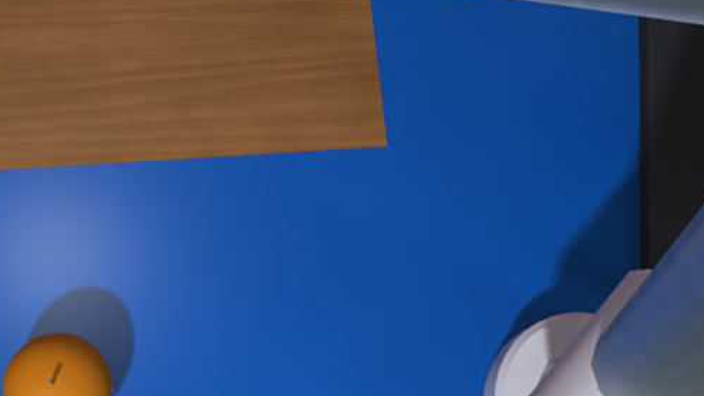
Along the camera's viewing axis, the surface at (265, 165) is 743 mm out.
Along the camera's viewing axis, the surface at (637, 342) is 502 mm out.
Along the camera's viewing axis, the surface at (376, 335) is 724 mm out.
